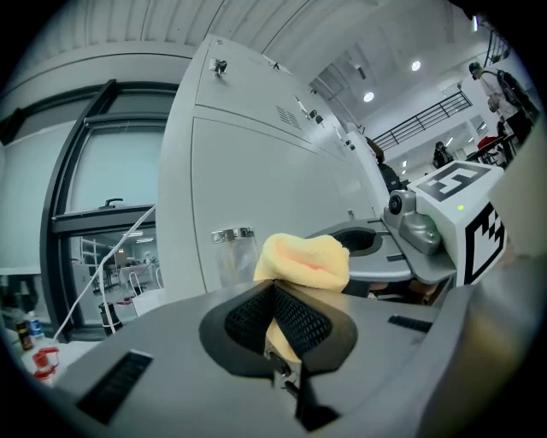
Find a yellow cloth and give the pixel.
x=305, y=260

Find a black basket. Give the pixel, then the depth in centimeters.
Not in frame.

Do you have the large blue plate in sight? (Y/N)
N.

